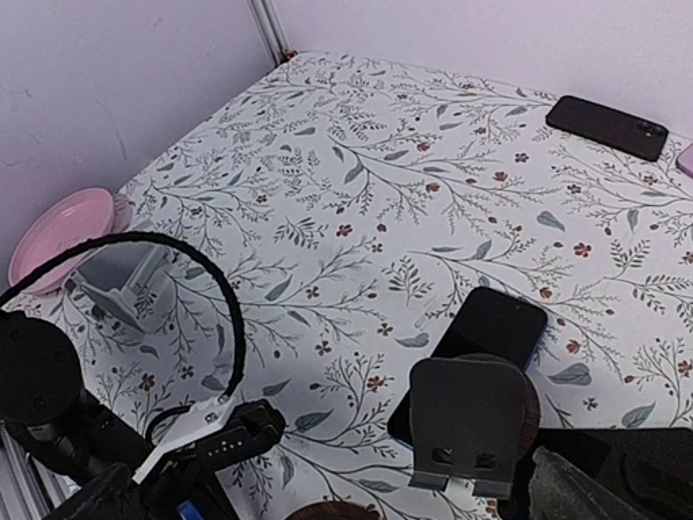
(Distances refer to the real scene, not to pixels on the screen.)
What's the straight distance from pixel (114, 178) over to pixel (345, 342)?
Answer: Around 55.8 cm
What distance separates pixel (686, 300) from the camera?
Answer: Around 32.0 cm
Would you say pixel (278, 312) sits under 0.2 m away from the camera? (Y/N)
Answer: N
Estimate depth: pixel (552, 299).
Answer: Around 36.1 cm
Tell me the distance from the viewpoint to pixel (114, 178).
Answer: Around 71.8 cm
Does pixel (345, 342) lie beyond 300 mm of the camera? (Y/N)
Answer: Y
